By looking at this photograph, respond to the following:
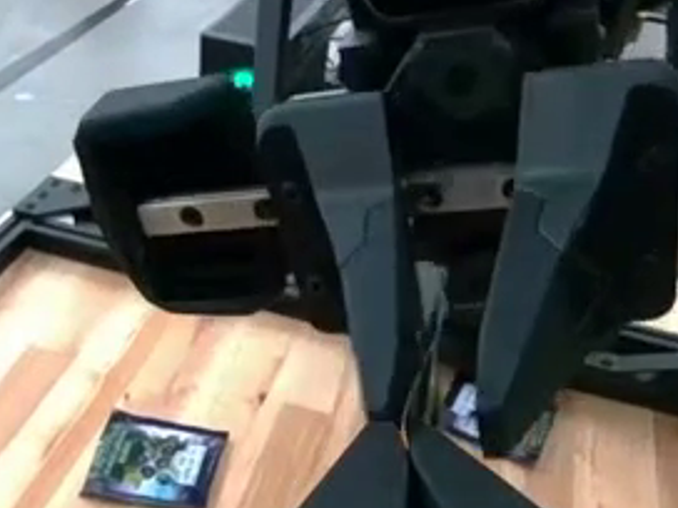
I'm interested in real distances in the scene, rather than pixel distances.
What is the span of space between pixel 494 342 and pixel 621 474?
0.443 meters

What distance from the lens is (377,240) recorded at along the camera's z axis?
152 mm

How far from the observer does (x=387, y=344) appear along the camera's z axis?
5.20 inches

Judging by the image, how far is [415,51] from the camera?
190 mm

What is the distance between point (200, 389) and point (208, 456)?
62 millimetres

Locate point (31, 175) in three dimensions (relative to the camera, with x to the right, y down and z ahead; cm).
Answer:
(-85.1, -21.3, 225.5)

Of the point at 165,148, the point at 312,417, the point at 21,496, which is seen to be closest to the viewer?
the point at 165,148

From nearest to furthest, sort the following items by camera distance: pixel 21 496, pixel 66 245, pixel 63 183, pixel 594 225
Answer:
pixel 594 225 → pixel 21 496 → pixel 66 245 → pixel 63 183

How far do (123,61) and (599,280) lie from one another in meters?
2.977

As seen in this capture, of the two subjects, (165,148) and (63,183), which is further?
(63,183)

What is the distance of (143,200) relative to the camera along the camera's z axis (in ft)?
0.668

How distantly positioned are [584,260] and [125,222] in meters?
0.114

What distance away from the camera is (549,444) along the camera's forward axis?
0.534 metres

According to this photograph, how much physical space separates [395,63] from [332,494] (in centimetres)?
13.3

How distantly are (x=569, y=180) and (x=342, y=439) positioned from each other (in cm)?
39.0

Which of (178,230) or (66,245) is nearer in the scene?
(178,230)

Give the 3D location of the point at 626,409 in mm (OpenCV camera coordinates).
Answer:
(207, 112, 571)

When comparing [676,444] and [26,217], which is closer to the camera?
[676,444]

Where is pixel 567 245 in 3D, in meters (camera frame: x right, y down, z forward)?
(0.040, -0.001, 0.142)

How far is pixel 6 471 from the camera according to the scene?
1.524ft

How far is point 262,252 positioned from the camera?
21.9 centimetres

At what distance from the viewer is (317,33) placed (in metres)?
1.888

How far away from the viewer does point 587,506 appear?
1.621 feet
